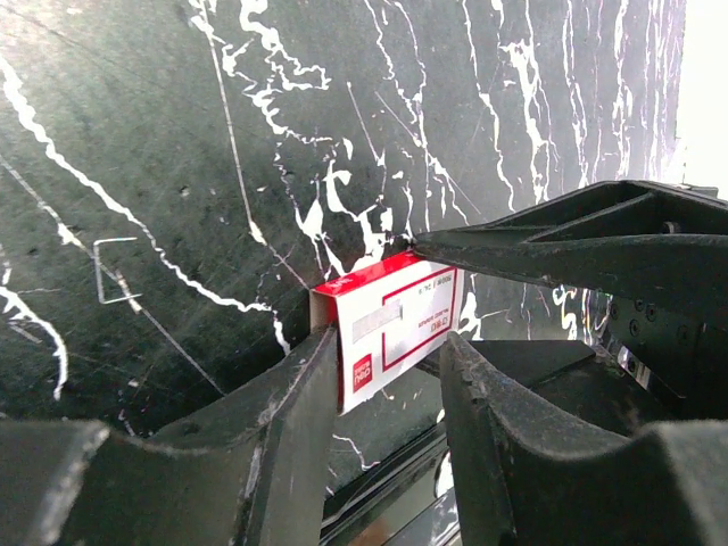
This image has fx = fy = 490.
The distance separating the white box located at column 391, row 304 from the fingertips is 0.013 m.
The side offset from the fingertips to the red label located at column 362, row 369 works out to 0.008 m to the left.
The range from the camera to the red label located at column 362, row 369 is 0.153 m.
